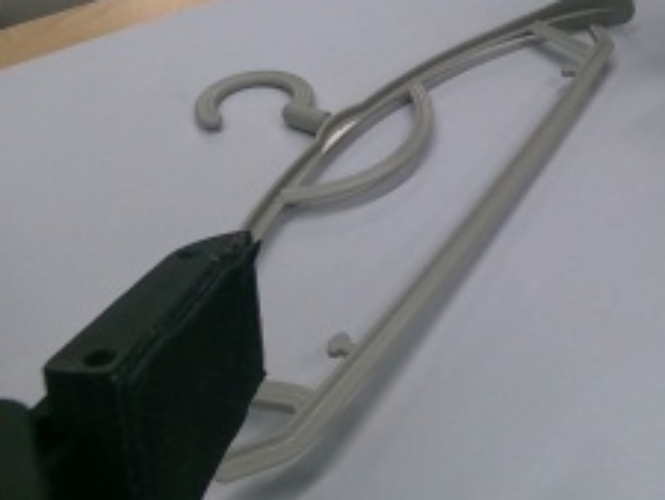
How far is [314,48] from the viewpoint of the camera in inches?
16.04

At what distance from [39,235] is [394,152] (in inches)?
6.53

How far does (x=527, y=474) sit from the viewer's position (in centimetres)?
20.8

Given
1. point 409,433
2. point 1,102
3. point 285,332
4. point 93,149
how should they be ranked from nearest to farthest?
point 409,433
point 285,332
point 93,149
point 1,102

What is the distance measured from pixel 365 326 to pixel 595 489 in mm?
103

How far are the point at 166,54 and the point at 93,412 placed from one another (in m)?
0.375

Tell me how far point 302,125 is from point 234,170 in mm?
45

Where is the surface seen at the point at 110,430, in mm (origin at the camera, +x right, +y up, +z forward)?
(-22, -18, 69)

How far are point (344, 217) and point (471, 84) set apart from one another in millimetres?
134

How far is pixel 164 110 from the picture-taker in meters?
0.370

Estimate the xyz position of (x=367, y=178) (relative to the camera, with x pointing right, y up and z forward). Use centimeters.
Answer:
(1.8, 3.4, 31.0)

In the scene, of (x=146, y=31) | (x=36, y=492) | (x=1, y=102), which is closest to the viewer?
(x=36, y=492)

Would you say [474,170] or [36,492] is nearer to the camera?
[36,492]

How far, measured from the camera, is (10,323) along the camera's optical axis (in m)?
0.274

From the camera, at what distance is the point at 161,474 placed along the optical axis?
0.074 meters

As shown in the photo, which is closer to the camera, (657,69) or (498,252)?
(498,252)

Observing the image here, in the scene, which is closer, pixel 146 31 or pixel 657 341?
pixel 657 341

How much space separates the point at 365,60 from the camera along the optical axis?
0.396 m

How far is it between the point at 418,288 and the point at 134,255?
0.406ft

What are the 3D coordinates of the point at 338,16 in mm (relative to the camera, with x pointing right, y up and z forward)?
(5, 160, 437)

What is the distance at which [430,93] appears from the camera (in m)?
0.367

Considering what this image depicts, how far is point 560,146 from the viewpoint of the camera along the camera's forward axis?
326 mm

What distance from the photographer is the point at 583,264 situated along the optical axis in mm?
268
